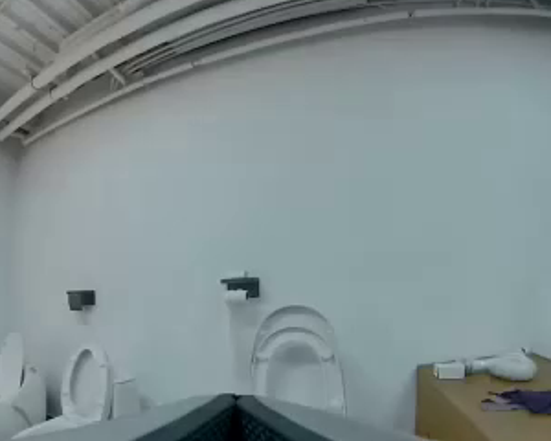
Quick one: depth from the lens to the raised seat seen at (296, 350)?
~103.4 centimetres
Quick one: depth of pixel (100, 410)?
~96.2 centimetres
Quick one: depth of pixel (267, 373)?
~95.9 centimetres
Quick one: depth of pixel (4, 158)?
~190.4 centimetres
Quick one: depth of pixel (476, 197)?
~121.6 centimetres
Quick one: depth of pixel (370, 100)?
~143.1 centimetres
